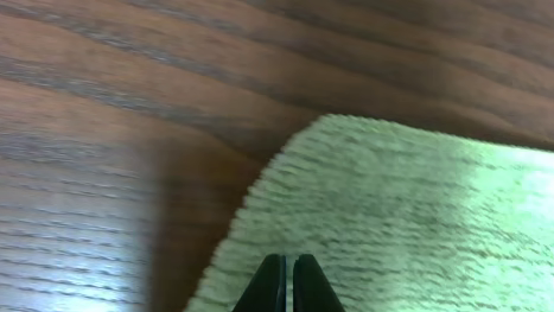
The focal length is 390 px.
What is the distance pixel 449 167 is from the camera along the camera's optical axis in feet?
0.377

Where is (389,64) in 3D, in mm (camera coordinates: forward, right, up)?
(117, 35, 28)

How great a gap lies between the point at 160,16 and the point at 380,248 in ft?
0.299

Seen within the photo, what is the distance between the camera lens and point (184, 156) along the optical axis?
0.108m

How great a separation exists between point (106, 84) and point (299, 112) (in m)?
0.054

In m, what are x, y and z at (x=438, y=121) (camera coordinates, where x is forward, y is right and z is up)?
(0.119, 0.051, 0.011)

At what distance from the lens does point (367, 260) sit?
0.368 ft

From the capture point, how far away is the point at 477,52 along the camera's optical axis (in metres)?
0.121

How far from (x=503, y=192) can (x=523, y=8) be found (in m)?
0.062

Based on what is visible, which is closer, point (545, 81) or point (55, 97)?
point (55, 97)

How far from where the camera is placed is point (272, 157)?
0.111m

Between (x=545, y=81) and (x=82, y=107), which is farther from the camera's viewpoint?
(x=545, y=81)

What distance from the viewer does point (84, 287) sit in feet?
0.342

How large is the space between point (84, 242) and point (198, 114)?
0.045 m

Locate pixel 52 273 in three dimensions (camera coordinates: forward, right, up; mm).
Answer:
(103, -59, -31)

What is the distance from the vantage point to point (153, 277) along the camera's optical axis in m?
0.107

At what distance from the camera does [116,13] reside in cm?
10.5

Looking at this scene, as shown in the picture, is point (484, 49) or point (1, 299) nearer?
point (1, 299)

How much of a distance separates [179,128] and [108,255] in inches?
1.53

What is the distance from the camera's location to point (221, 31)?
0.109 meters

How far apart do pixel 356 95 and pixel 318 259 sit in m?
0.049
